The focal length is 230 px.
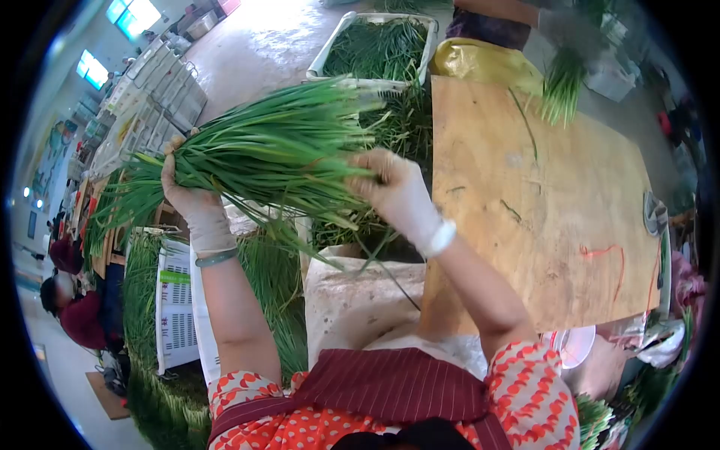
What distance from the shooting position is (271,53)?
147.9 cm

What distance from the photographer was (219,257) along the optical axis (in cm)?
24.9

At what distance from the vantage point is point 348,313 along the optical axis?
403 millimetres

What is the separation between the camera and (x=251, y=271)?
732 millimetres

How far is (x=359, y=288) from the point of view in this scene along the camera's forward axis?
0.43 metres

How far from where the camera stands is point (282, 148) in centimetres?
20.9

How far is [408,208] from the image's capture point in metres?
0.23

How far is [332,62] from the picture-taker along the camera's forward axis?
0.82 m

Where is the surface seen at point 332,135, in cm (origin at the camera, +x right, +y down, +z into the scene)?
(-4.1, -11.9, 29.2)

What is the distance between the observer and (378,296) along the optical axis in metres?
0.41

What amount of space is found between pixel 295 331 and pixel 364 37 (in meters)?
1.27

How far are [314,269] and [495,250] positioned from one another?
14.36 inches

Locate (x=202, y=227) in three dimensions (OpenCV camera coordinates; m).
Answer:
(-0.201, 0.005, 0.237)

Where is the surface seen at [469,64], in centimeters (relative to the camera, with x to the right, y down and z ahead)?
(36.6, -54.5, 58.3)

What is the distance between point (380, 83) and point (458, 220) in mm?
590
